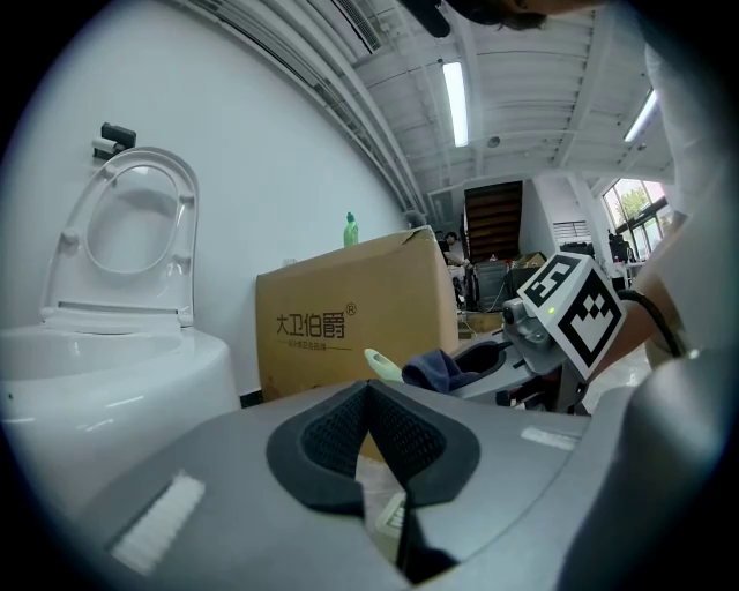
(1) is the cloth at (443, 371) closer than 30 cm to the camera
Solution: Yes.
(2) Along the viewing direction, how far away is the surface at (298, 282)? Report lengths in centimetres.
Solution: 57.2 cm.
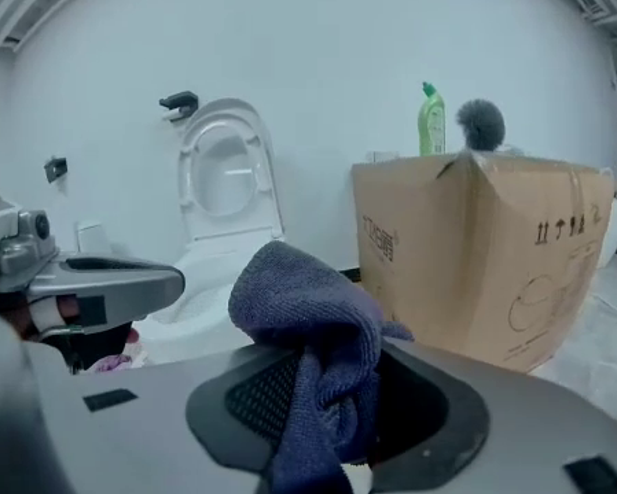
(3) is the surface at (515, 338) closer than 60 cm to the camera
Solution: Yes.
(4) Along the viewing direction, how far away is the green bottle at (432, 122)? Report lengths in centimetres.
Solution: 42.3 cm.
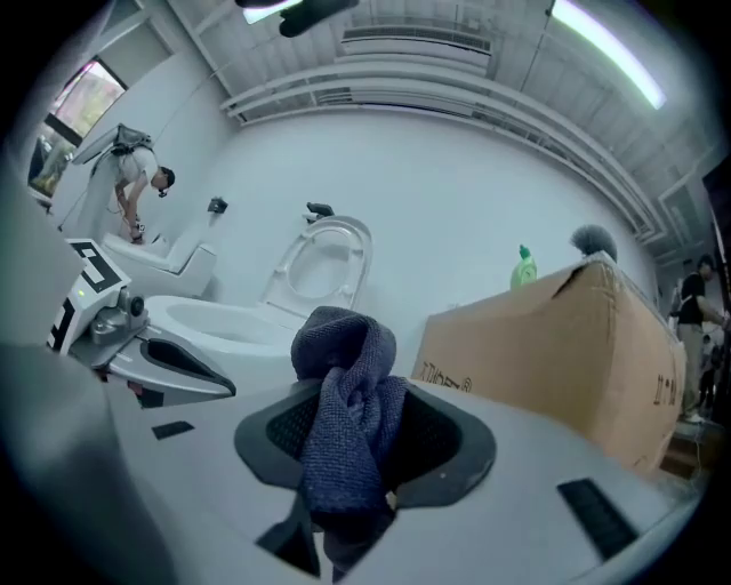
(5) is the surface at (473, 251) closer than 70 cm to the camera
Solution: No.
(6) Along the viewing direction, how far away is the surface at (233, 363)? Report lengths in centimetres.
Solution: 19.0 cm.
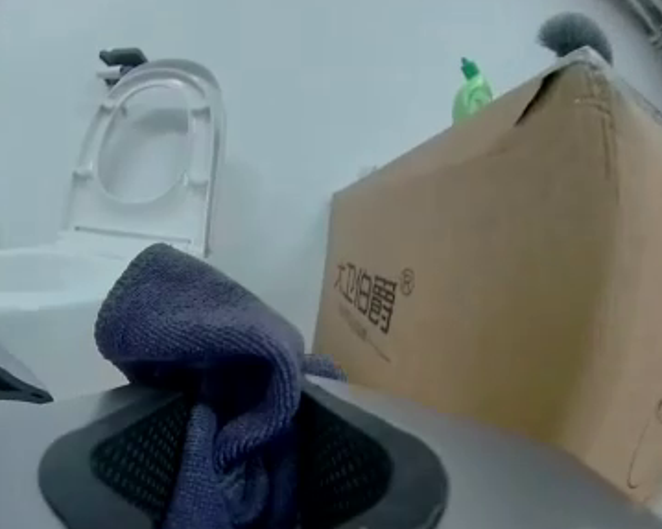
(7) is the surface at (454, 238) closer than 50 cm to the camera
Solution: Yes.
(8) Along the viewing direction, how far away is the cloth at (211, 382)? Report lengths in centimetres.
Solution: 8.4 cm.
